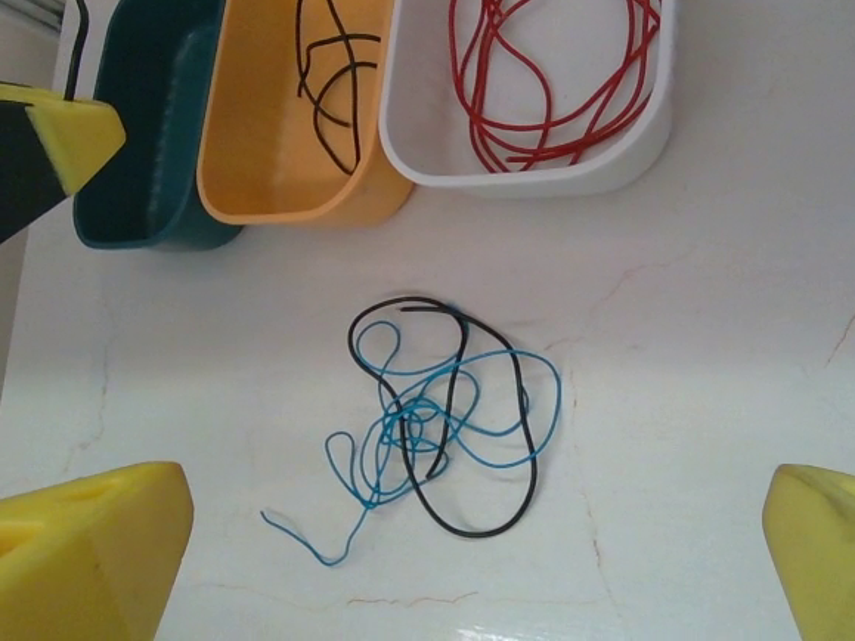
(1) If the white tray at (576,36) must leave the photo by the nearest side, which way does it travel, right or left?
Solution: right
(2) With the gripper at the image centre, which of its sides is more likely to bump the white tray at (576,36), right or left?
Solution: right
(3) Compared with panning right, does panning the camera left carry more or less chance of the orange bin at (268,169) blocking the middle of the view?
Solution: more
